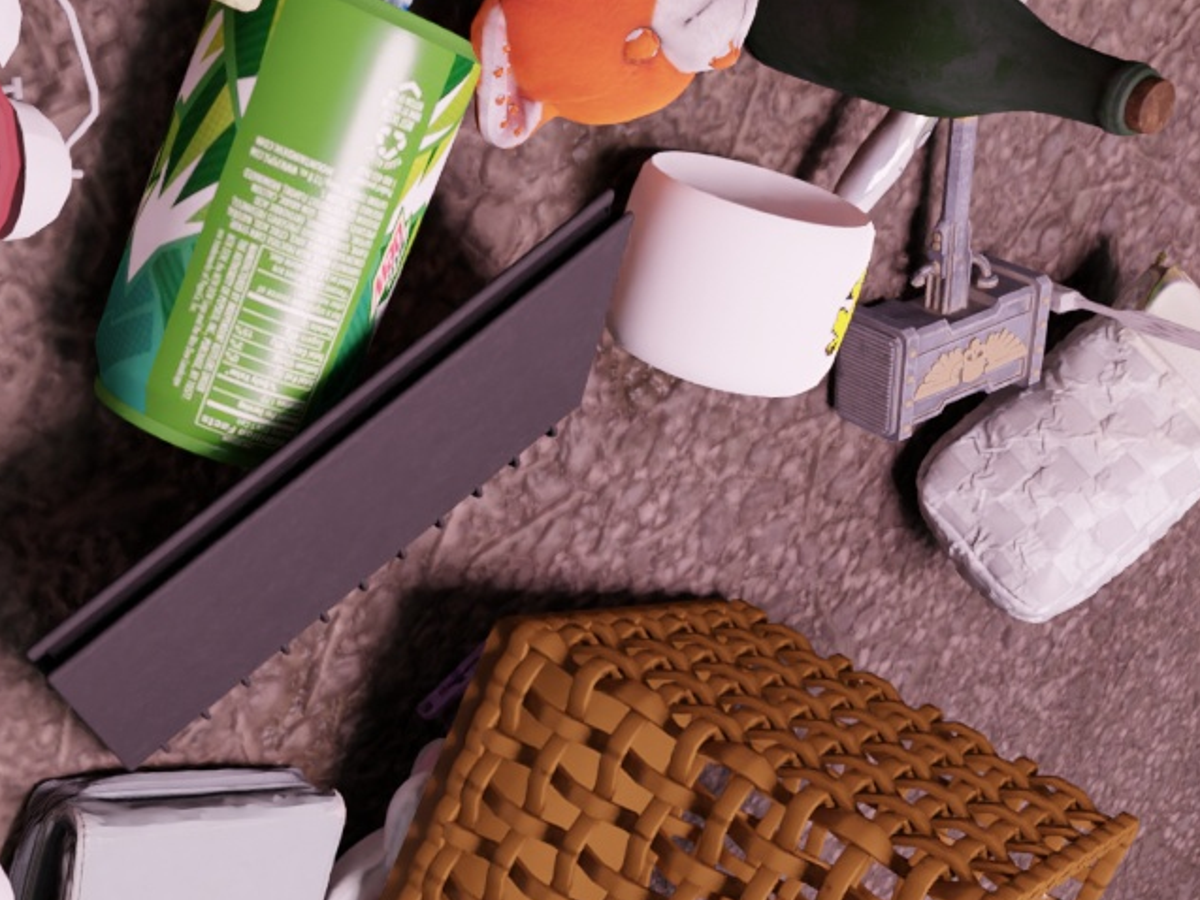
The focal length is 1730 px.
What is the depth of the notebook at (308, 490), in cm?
60.4
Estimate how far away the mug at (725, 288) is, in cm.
67.2
